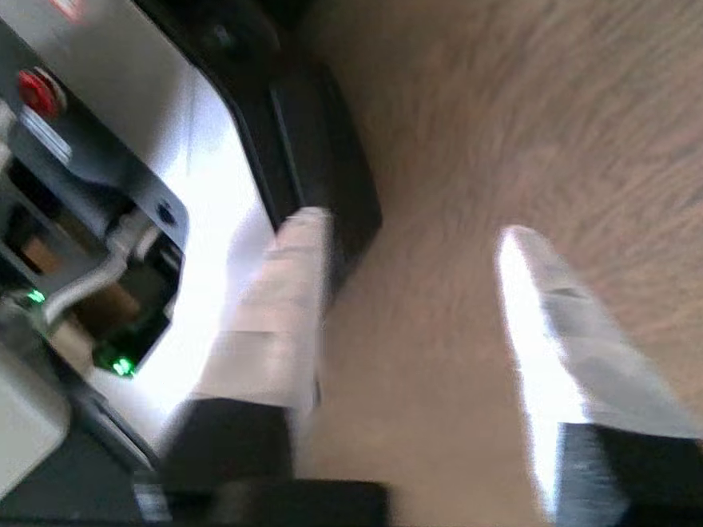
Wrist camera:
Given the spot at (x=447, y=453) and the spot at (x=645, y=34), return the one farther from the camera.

the spot at (x=447, y=453)

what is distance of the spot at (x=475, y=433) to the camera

75 centimetres

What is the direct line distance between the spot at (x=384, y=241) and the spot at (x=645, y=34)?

33 centimetres

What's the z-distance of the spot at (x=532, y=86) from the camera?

44 centimetres

